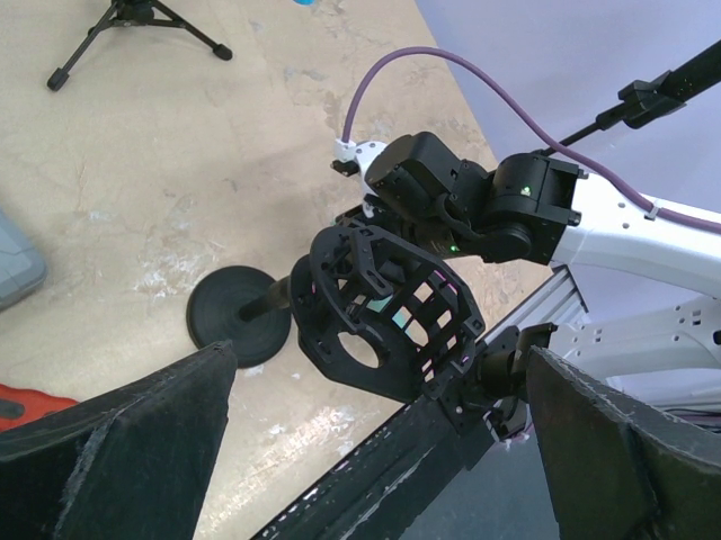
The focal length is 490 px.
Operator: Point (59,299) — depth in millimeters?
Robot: 456 millimetres
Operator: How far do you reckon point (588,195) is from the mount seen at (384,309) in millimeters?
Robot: 218 millimetres
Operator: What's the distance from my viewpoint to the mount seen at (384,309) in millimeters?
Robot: 249 millimetres
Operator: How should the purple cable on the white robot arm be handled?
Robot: Keep it clear of the moving joints and avoid pulling on it or bending it sharply.
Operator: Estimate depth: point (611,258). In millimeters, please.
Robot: 366 millimetres
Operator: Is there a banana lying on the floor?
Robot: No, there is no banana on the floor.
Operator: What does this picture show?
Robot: It shows a white and black robot arm with a purple cable and an open black frame, above a worn beige floor with a round black base and part of a tripod.
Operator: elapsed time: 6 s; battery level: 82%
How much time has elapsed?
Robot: The elapsed time is 6 seconds.
